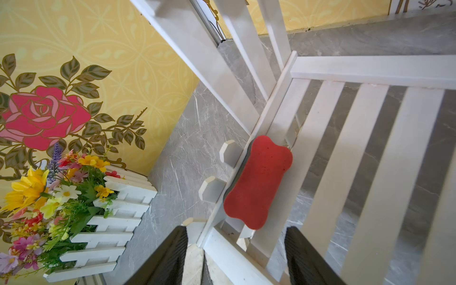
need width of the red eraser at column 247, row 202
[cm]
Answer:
3.3 centimeters wide.
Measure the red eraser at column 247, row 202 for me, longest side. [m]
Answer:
It measures roughly 0.067 meters.
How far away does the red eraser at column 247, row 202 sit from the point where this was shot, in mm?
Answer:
134 millimeters or so.
